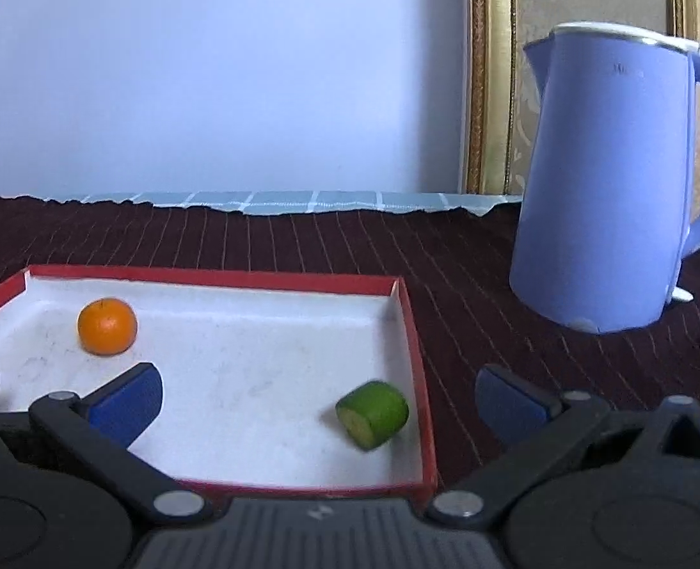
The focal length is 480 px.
The camera sees pixel (460, 196) at a depth of 66 centimeters.
In camera coordinates, pixel (297, 529) has a depth of 5 centimeters.
The distance from the camera to pixel (127, 143) is 90 centimeters.
